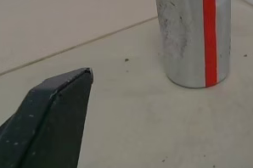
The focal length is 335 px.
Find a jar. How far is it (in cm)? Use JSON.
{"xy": [193, 15], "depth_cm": 22.3}
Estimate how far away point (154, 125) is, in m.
0.223
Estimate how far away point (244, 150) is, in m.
0.196
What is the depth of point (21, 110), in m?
0.071
